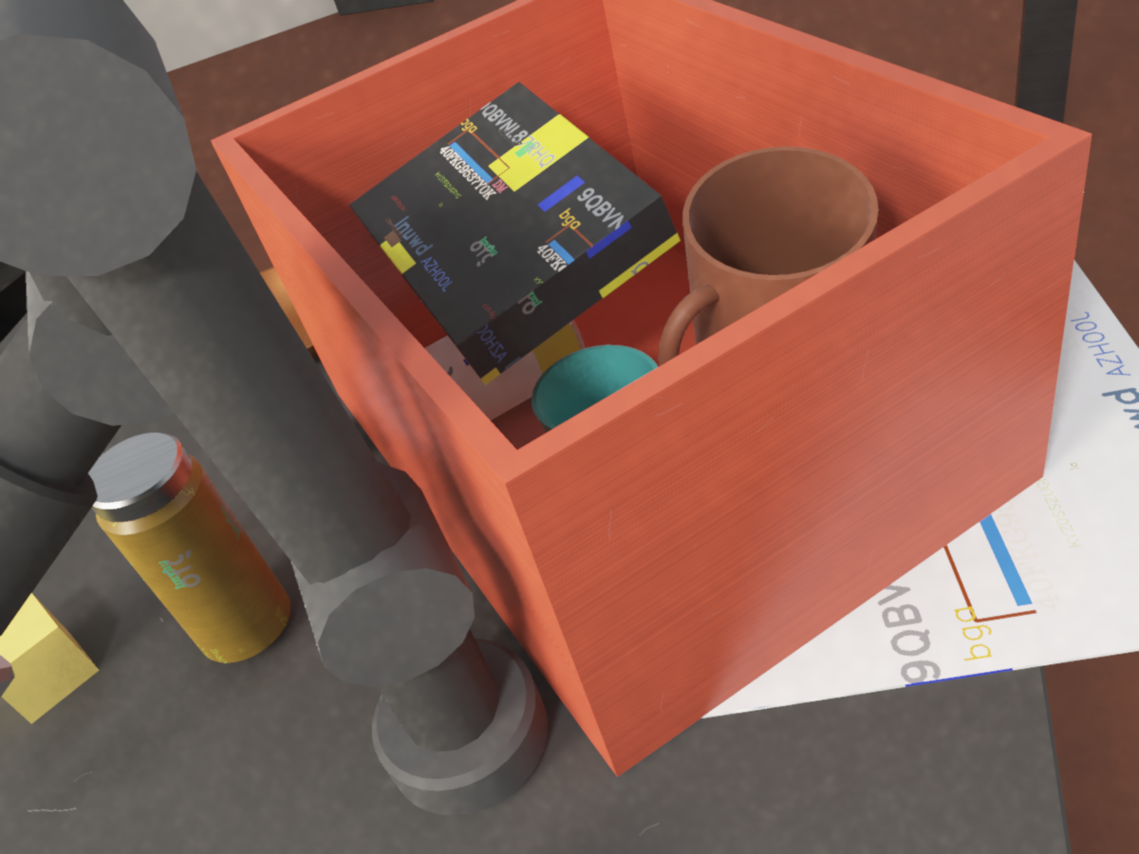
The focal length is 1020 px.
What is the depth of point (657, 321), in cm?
76.8
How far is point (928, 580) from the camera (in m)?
0.558
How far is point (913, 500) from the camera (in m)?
0.527
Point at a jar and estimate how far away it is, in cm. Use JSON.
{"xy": [189, 547], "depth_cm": 55.4}
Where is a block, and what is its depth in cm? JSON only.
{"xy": [42, 660], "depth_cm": 61.5}
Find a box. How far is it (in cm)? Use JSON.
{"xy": [513, 228], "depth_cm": 58.6}
